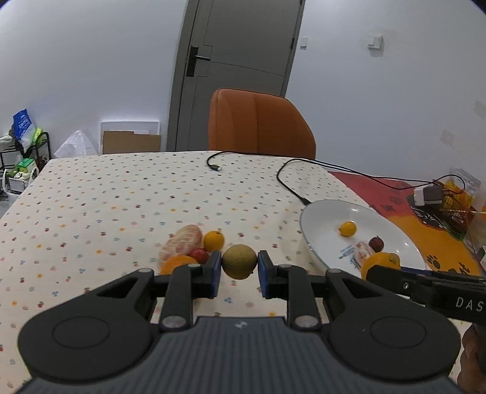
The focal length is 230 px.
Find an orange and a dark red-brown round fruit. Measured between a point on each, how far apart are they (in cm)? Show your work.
Orange: pixel (213, 240), depth: about 24.9 cm
Dark red-brown round fruit: pixel (377, 244), depth: about 29.0 cm
Offset in the image plane: about 23.5 cm
Depth offset = 29.0 - 24.9 = 4.1 cm
Distance = sqrt(offset in the image plane^2 + depth offset^2) = sqrt(23.5^2 + 4.1^2) = 23.9 cm
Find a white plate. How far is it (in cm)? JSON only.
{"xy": [321, 219], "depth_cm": 32.0}
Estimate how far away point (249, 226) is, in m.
0.31
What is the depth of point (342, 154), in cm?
117.4
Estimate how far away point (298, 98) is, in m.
1.52
